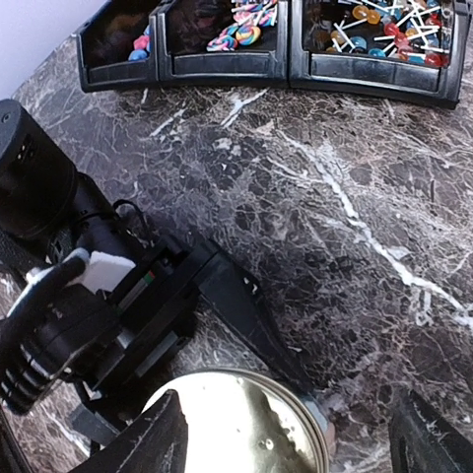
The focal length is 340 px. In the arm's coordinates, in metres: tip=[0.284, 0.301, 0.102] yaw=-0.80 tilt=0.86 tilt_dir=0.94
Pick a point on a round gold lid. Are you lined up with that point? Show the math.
Round gold lid: at (249, 426)
Where the gripper would land if lowered vertically: (302, 401)
Offset right in the image ≈ -0.021 m
Offset up in the image ≈ -0.010 m
Image right, in the arm's axes = (cos(yaw), sin(yaw)) = (cos(-0.80), sin(-0.80)) = (0.697, -0.717)
Image up, in the arm's axes = (-sin(yaw), cos(yaw)) = (0.717, 0.697)
Move = offset right × image right + offset up × image up = -0.021 × (0.697, -0.717) + (-0.010) × (0.717, 0.697) = (-0.022, 0.008) m
New position = tip + move = (0.284, 0.301) + (-0.022, 0.008) = (0.262, 0.309) m
Length of the move = √((-0.022)² + 0.008²) = 0.023 m
Lined up (within 0.02 m)? 0.023 ≥ 0.02, so no
